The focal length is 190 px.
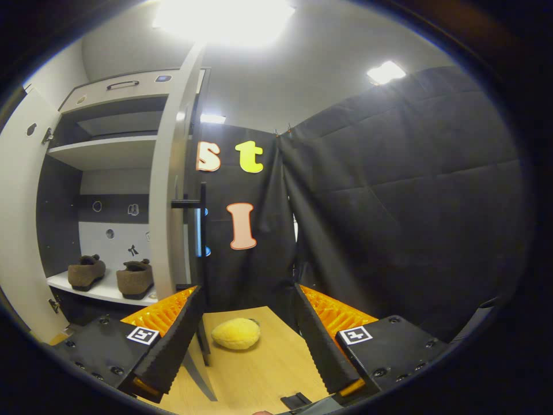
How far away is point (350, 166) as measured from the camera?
0.836m

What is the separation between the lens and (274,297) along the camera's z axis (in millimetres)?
1172

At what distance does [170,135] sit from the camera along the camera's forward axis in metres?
0.140

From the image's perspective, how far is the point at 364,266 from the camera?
0.714 m

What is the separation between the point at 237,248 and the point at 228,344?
71.9cm

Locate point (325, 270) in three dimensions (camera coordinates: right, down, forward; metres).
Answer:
(0.274, 0.374, 0.913)

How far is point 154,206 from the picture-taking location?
0.131 metres

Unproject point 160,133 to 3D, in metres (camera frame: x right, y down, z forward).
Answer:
(-0.106, -0.082, 0.135)

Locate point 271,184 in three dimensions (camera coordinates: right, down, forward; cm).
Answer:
(-3.3, -18.9, 133.9)

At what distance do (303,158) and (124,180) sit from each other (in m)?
1.017

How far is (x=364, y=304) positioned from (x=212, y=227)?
3.327 feet

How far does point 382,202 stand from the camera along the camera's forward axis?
678mm

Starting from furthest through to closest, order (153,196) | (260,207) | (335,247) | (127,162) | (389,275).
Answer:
(260,207) > (335,247) > (389,275) > (127,162) > (153,196)

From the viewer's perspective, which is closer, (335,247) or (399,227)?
(399,227)

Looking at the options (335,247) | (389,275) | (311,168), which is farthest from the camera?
(311,168)

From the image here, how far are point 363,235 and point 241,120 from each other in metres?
1.273

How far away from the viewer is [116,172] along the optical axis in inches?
19.00

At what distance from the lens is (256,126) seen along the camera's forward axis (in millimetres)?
1359

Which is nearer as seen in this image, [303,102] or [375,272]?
[375,272]

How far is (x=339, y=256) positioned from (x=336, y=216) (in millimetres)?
225

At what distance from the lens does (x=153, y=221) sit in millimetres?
130

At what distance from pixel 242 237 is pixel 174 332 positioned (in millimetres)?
1162

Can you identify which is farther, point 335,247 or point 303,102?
point 303,102
